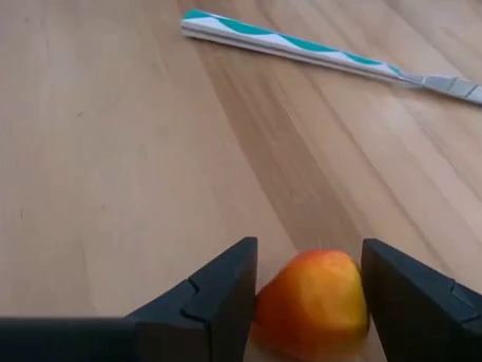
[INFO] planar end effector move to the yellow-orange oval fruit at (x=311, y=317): 0.3 cm left, 0.5 cm down.
